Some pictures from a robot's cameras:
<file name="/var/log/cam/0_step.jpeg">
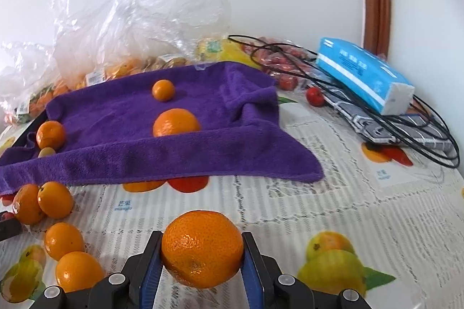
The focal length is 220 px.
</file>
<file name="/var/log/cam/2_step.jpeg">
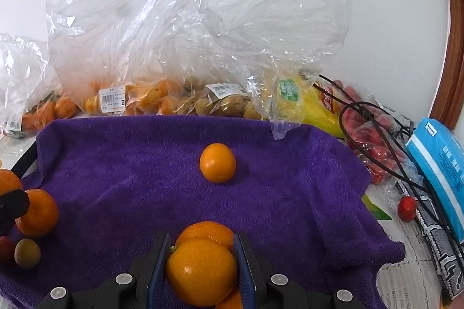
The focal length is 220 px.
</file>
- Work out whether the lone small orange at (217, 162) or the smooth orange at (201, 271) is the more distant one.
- Farther: the lone small orange
